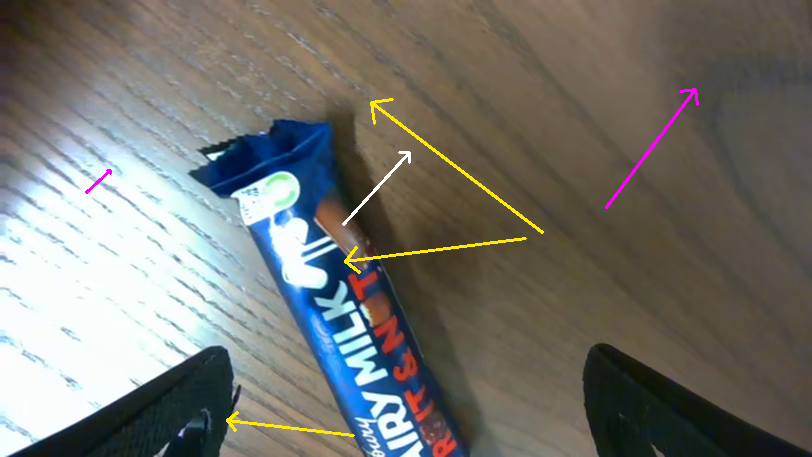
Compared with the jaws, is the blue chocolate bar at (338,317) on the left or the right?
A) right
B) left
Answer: B) left
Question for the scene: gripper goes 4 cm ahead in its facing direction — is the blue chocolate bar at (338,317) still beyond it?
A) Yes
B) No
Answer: B) No
